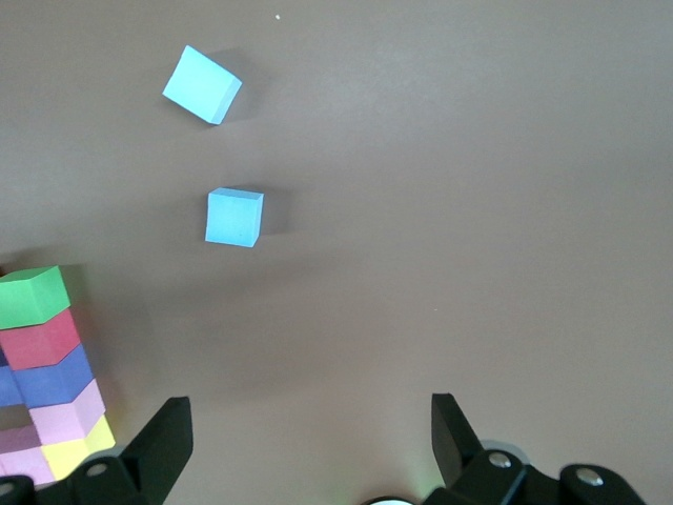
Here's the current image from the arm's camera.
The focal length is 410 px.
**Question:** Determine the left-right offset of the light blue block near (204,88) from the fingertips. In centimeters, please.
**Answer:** Approximately 13.8 cm to the left.

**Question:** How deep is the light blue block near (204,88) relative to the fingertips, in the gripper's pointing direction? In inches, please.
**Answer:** 12.7 in or so.

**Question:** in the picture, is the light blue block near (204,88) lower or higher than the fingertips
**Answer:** In the picture, the light blue block near (204,88) appears higher than the fingertips.

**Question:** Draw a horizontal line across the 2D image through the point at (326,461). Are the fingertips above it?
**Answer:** Yes.

